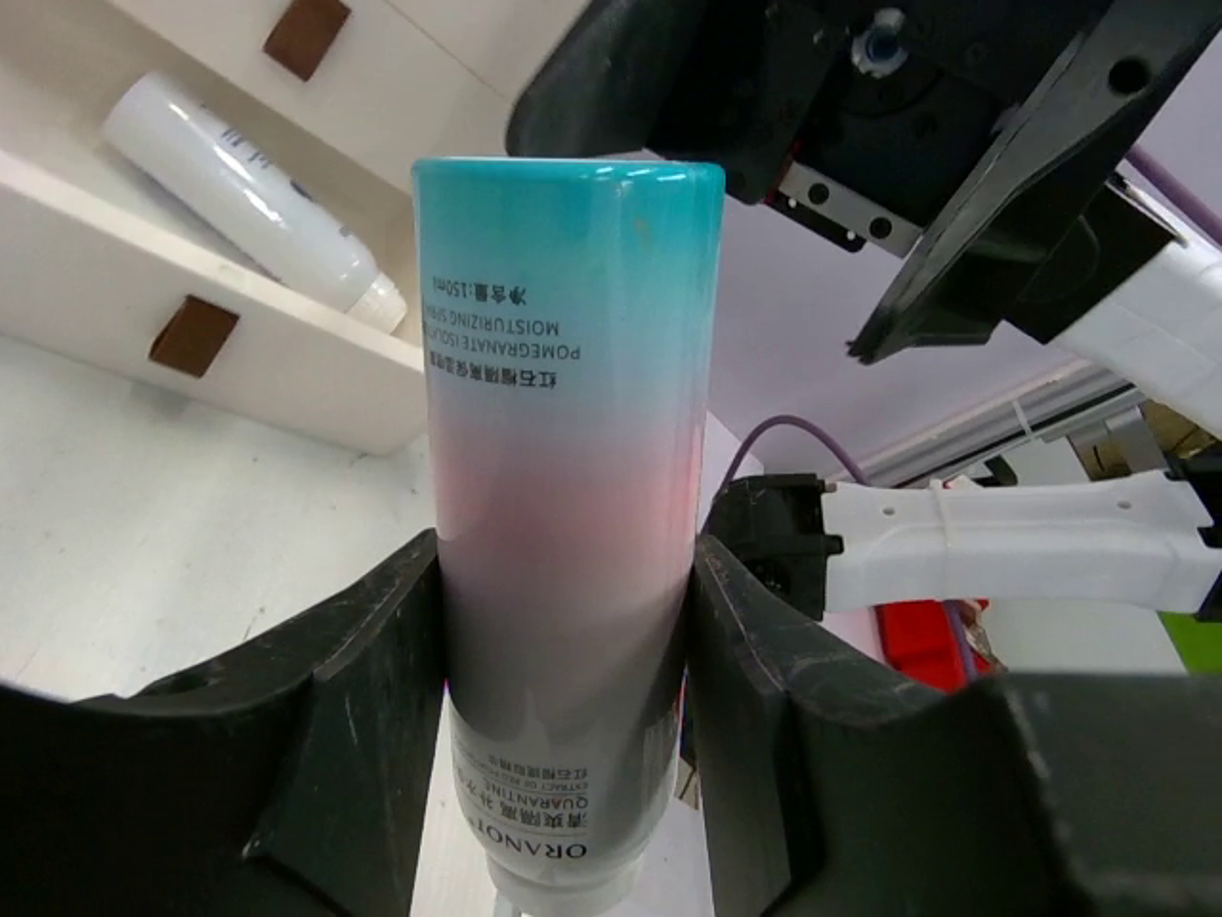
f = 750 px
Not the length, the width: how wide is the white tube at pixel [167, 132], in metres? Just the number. 0.045
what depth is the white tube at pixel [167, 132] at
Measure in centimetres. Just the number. 34.7
